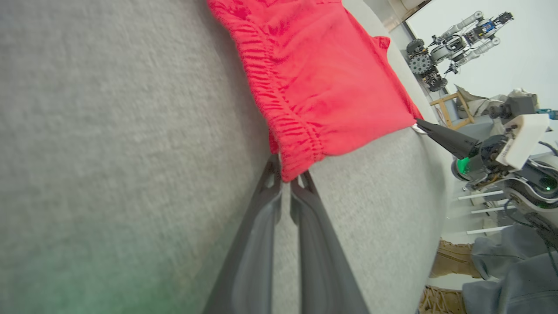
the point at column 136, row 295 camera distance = 5.7 centimetres
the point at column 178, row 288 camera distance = 6.4 centimetres
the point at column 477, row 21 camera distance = 221.1 centimetres
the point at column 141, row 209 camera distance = 6.4 centimetres
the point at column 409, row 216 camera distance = 19.0 centimetres
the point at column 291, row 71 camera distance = 13.8 centimetres
